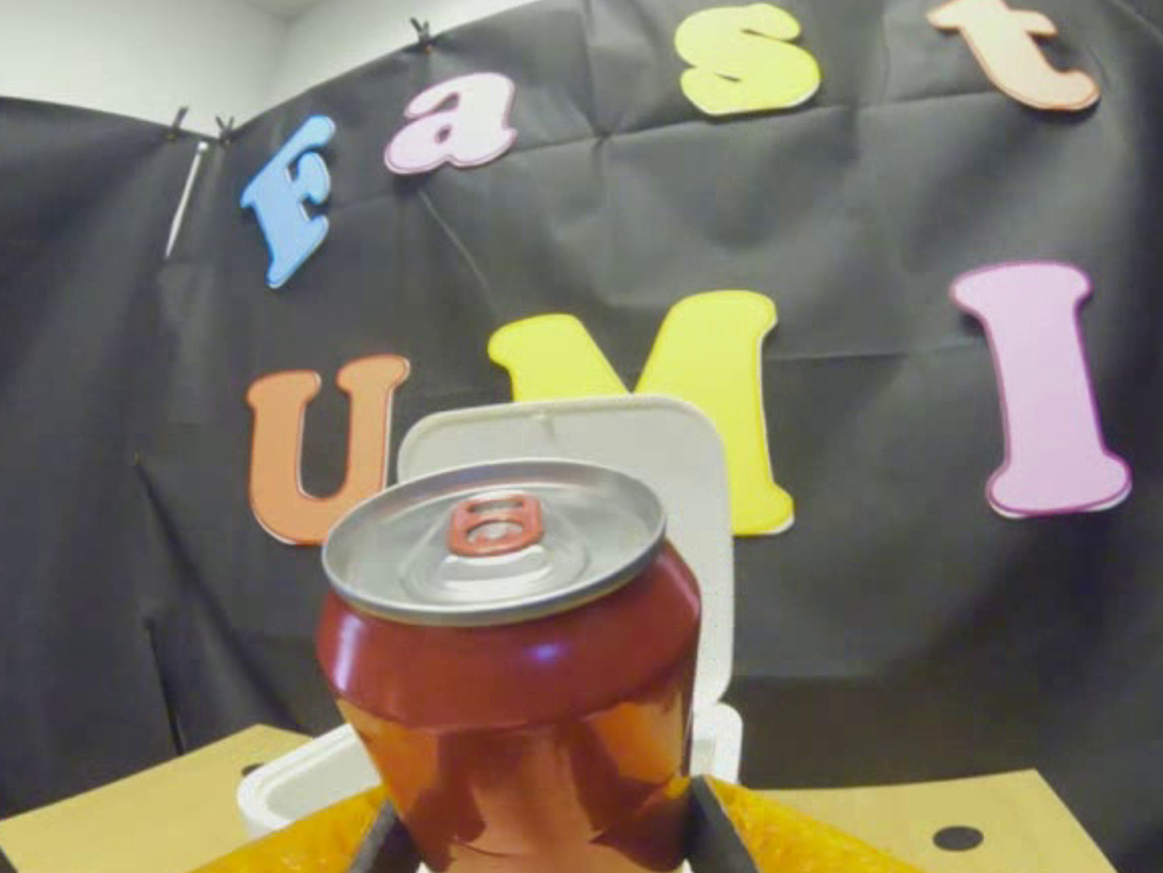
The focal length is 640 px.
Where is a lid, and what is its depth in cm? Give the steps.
Pixel: (486, 545)
Opposite edges: (326, 572), (662, 513)
Apparent size = √((662 - 326)² + (572 - 513)²) = 341 px
True size ≈ 5.1 cm
Distance from the camera = focal length × true size / apparent size = 640 × 5.1 / 341 = 9.6 cm
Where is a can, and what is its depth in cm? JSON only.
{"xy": [504, 646], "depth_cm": 8.1}
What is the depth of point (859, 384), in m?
0.606
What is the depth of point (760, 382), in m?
0.653
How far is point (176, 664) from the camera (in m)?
1.003
